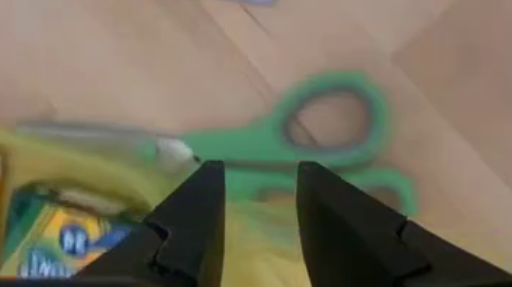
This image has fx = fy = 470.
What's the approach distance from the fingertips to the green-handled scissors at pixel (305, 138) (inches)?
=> 3.6
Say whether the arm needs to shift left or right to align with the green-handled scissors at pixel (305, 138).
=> right
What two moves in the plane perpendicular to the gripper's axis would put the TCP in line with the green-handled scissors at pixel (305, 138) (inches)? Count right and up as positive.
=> (1.0, -1.3)
